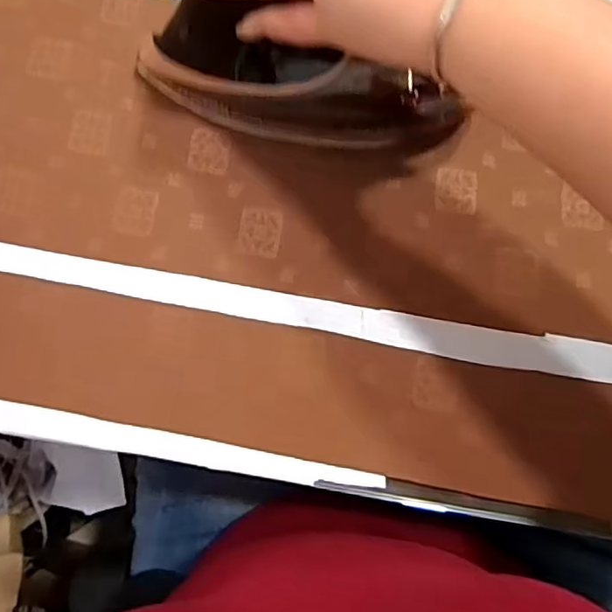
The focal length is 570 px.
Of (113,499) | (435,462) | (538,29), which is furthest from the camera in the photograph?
(113,499)

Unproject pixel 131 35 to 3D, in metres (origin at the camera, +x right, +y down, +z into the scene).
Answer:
(-0.136, -0.211, 0.410)

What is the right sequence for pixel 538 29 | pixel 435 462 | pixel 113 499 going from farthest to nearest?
pixel 113 499, pixel 435 462, pixel 538 29

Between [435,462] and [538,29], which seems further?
[435,462]

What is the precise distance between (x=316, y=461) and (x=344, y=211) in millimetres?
166

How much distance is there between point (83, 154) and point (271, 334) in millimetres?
190

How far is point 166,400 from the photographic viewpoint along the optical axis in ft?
1.32

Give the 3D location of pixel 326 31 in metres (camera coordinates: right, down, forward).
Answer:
(0.011, -0.142, 0.272)

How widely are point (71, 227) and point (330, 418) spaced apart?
223 millimetres

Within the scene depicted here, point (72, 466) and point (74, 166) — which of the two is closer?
point (74, 166)

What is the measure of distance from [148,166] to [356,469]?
252 mm

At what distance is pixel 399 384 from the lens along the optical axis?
0.40 m

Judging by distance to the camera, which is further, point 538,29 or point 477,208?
point 477,208

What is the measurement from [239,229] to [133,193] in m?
0.08

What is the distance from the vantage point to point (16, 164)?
401mm

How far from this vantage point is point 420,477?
39.6 cm

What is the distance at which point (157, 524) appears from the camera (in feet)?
1.78

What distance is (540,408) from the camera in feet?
1.33

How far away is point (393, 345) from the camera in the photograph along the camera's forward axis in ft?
1.31

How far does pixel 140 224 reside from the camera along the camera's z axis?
404 mm

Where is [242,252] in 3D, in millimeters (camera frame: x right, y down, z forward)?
(-45, -41, 403)

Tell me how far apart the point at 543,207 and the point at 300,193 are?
0.575 feet

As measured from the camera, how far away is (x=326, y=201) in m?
0.40
